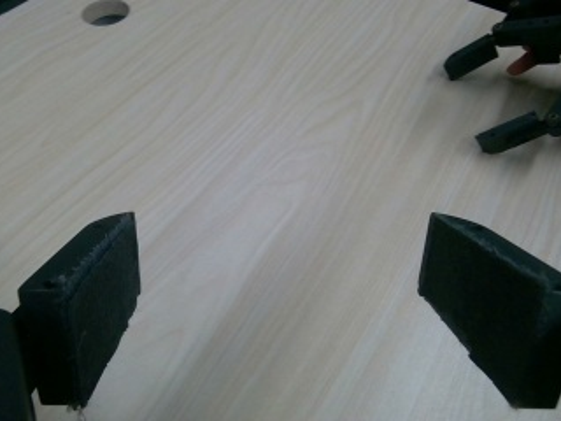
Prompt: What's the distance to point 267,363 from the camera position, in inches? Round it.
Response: Point 267,363 has a depth from the camera of 9in.

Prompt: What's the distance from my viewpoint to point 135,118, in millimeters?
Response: Point 135,118 has a depth from the camera of 309mm.

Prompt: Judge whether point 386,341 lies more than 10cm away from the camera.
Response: Yes.

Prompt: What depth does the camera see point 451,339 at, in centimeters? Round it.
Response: Measured from the camera, point 451,339 is 24cm away.

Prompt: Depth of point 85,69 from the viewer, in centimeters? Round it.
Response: In this image, the depth of point 85,69 is roughly 34cm.

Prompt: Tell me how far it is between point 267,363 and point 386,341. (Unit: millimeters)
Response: As the crow flies, point 267,363 to point 386,341 is 72mm.

